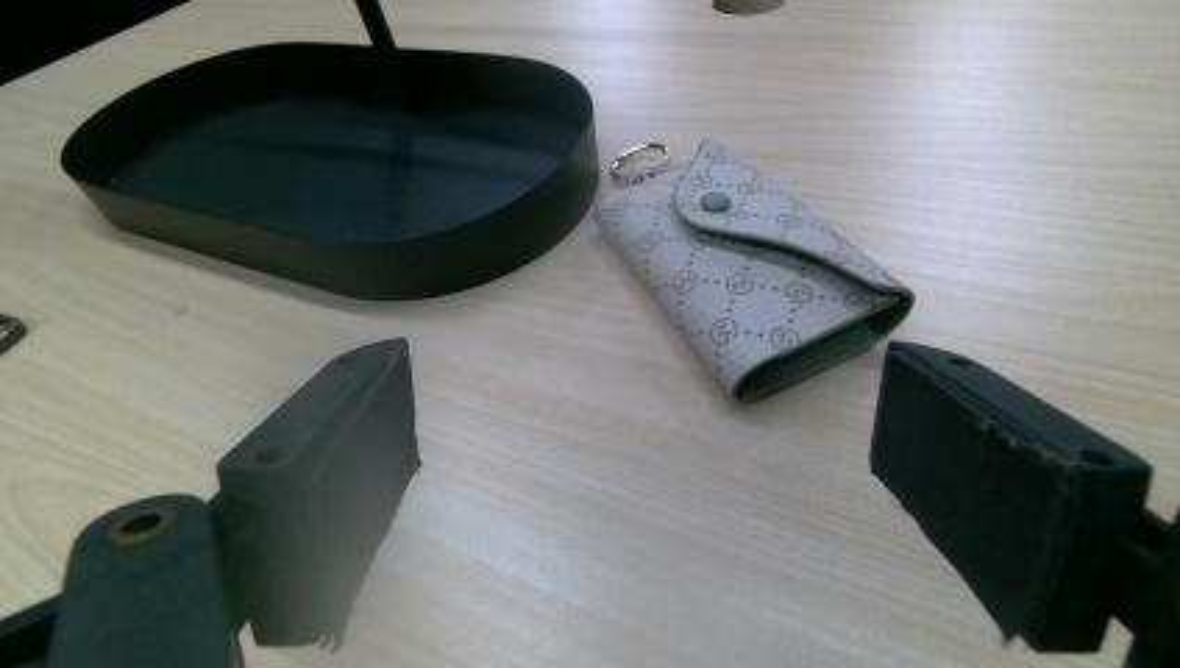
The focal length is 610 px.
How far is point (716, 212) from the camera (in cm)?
20.8
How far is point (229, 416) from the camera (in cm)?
20.8
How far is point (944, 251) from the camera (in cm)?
22.1
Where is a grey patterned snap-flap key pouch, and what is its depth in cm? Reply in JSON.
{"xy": [780, 299], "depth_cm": 18.7}
